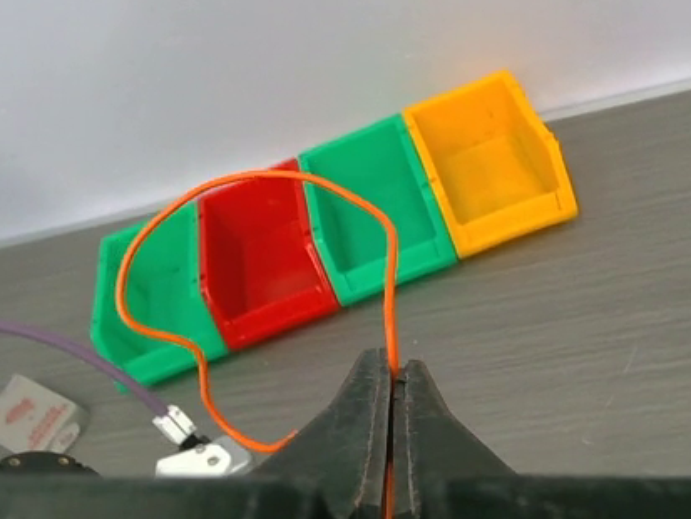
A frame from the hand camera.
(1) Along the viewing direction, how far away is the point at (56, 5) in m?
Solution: around 0.718 m
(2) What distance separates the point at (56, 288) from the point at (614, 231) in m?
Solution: around 0.678 m
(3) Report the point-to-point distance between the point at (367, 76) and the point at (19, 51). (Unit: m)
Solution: around 0.385 m
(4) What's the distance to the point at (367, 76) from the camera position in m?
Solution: around 0.745 m
